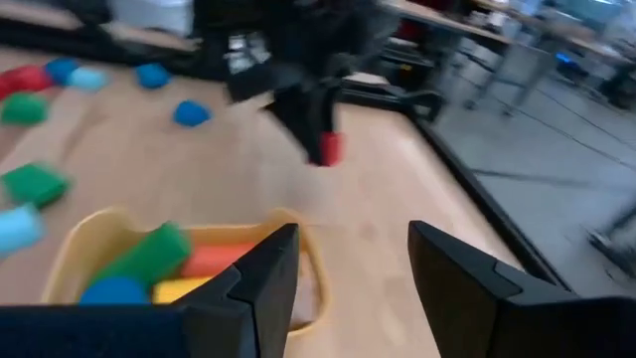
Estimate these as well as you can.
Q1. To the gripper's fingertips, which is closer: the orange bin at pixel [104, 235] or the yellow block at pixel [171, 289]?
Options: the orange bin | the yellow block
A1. the yellow block

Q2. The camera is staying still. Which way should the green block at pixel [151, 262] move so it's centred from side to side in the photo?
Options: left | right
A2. right

